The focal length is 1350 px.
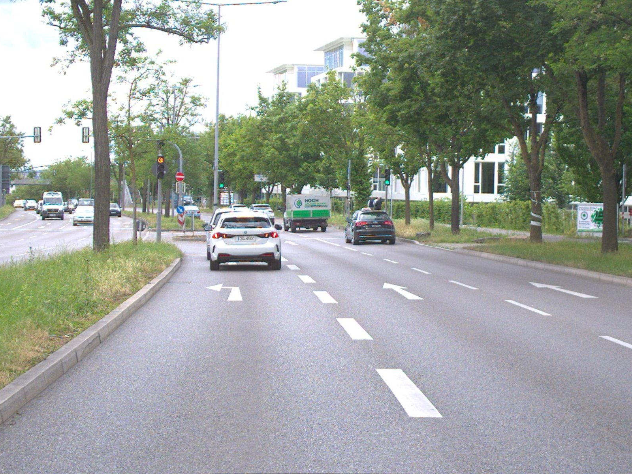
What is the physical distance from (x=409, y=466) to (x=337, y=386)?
3.66 meters

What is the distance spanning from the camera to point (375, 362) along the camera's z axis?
45.2 feet

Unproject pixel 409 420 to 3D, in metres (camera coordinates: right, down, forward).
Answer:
(0.69, 1.35, 10.09)

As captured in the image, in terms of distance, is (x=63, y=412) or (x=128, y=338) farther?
(x=128, y=338)

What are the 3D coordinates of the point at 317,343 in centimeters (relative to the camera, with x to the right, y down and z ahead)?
(2, 124, 1599)

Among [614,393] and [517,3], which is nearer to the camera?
[614,393]

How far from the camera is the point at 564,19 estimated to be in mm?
32549

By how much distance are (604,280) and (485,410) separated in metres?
18.5

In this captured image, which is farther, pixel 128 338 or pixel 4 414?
pixel 128 338

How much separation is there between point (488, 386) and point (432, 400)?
112 cm

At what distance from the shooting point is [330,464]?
837 cm

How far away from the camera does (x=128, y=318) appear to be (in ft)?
57.1

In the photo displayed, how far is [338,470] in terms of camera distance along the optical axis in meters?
8.06

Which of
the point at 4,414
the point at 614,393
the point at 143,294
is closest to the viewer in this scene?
the point at 4,414

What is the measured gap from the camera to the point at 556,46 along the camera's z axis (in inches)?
1281

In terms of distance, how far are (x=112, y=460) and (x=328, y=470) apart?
4.43 ft

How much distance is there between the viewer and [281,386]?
38.8 ft

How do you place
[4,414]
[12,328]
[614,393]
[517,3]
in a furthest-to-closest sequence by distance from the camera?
1. [517,3]
2. [12,328]
3. [614,393]
4. [4,414]

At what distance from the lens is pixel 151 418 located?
9863 mm

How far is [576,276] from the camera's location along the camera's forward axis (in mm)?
30180

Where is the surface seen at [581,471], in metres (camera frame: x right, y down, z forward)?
(1.60, 1.41, 8.19)

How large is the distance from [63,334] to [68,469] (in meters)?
7.13

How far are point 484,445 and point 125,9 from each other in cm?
2546
